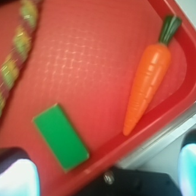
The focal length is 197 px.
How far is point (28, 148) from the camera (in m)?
0.20
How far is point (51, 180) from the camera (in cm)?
20.1
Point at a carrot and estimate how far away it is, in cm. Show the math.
Position in the image: (148, 83)
Opposite edges: (127, 134), (173, 15)
Apparent size = sqrt((173 - 127)^2 + (134 - 15)^2) = 128 px
True size: about 13.0 cm
Distance from the camera = focal length * true size / apparent size = 197 * 13.0 / 128 = 20.0 cm
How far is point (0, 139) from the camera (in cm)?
20.0
